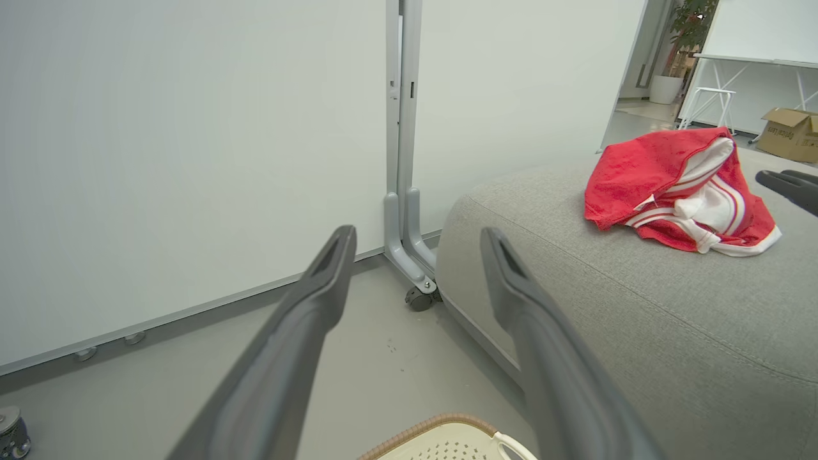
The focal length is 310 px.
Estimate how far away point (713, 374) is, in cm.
30.2
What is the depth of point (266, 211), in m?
0.650
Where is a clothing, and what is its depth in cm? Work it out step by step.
Pixel: (671, 186)
Edge pixels: (680, 250), (687, 129)
Span in the image = √((687 − 680)² + (250 − 129)²) = 121 px
Real span ≈ 16.5 cm
Depth = focal length × real span / span in the image = 310 × 16.5 / 121 = 42.3 cm
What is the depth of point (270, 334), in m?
0.069
